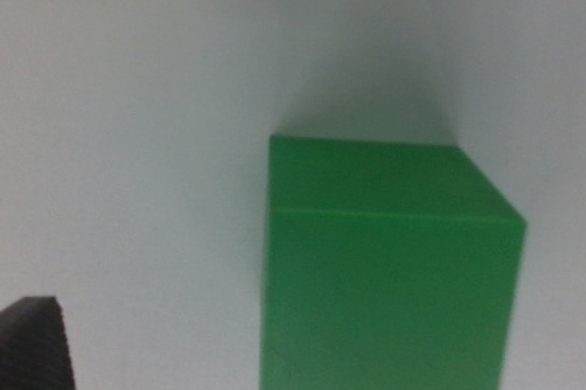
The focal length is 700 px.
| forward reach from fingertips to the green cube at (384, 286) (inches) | 0.8 |
